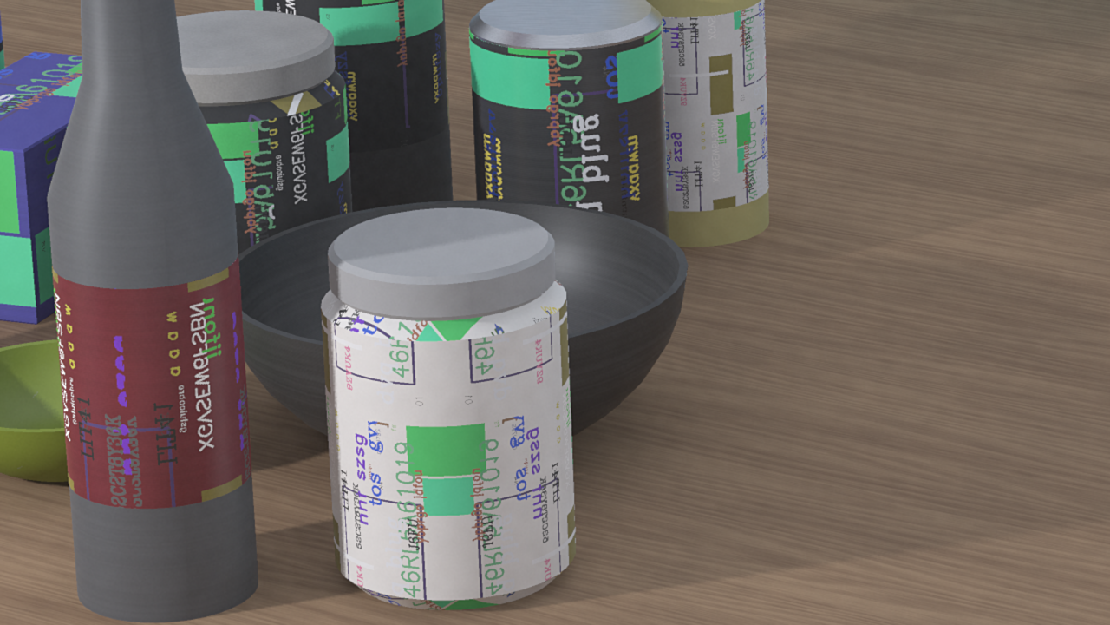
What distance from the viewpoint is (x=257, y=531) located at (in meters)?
1.599

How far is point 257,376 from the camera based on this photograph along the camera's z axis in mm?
1644

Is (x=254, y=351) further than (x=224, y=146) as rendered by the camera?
No

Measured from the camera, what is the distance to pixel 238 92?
1.732 m

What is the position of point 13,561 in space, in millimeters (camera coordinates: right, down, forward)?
(-183, 84, 1582)

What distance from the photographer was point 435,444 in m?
1.503

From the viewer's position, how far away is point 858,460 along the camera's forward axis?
1641 mm

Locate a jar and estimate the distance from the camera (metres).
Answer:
(448, 408), 1.499 metres

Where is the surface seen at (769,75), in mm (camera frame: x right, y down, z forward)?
(96, -106, 2089)

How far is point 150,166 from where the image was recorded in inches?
58.35

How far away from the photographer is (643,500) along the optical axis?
1.613 metres

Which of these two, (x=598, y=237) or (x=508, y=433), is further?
(x=598, y=237)

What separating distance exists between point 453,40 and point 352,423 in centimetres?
66.5

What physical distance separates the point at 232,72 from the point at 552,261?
0.253 meters

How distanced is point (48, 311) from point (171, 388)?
12.72 inches

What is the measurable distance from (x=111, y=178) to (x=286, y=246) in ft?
0.773

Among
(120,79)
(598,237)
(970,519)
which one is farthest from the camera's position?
(598,237)

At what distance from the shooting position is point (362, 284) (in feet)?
4.915
